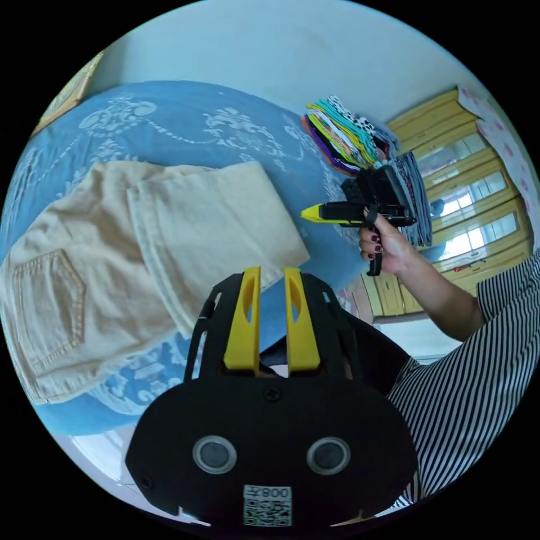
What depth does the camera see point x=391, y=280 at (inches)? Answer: 74.8 inches
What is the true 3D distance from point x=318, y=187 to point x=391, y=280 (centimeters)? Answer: 200.8 centimeters
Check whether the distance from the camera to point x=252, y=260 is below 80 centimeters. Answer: yes
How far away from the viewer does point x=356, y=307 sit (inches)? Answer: 79.9 inches
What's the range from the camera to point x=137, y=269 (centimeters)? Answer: 22.1 centimeters
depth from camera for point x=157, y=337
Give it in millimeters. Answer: 210 millimeters
